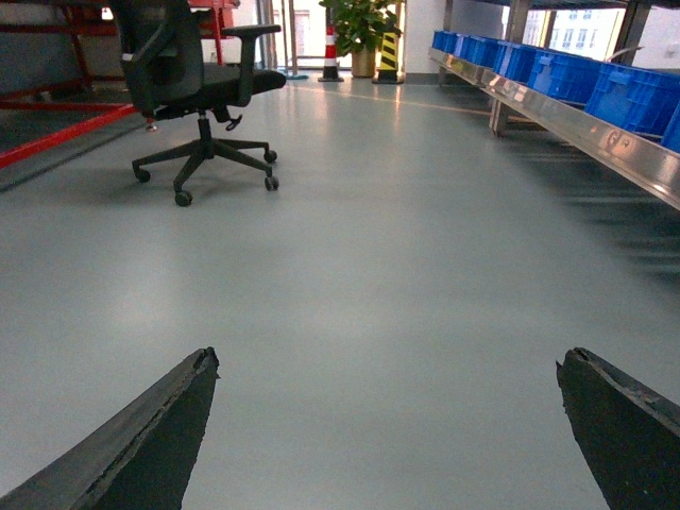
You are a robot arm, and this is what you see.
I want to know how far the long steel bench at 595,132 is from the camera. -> approx. 1.27 m
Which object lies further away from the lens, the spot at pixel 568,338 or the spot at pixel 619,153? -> the spot at pixel 619,153
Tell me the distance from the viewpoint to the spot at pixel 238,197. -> approx. 1.72 m
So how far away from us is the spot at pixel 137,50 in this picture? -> approx. 1.56 m
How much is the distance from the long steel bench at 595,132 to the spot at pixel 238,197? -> approx. 1.27 m
